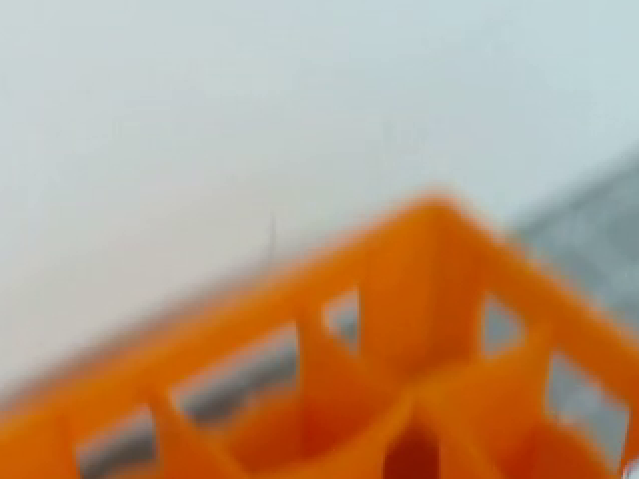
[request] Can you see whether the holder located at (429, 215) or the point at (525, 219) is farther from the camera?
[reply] The point at (525, 219) is deeper.
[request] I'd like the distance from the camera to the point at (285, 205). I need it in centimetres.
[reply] About 55.6 cm from the camera.
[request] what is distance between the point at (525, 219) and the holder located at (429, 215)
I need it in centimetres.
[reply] 18.7 cm
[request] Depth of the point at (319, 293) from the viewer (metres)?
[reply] 0.473 m or so.
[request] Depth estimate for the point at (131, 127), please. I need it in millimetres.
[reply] About 470 mm from the camera.
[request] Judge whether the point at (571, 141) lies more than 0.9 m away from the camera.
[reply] No
